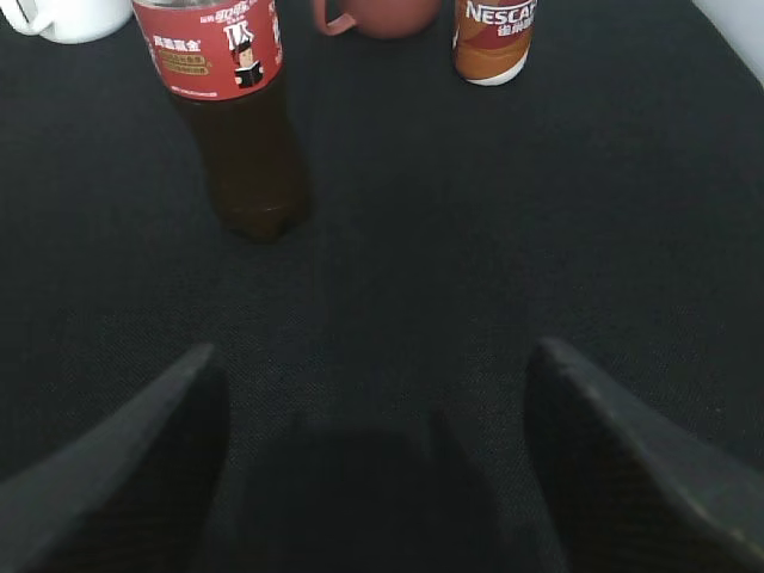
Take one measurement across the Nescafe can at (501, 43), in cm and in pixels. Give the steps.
Physical span ~ 4.3 cm
Edges: (453, 43), (530, 43)
Apparent span = 530 - 453 = 77 px
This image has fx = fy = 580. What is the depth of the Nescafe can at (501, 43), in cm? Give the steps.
Depth = focal length * physical span / apparent span = 580 * 4.3 / 77 = 32.4 cm
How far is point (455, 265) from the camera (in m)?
0.267
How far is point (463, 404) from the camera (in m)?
0.228
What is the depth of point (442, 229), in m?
0.279
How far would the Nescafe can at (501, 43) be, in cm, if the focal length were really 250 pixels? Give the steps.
Depth = focal length * physical span / apparent span = 250 * 4.3 / 77 = 14.0 cm
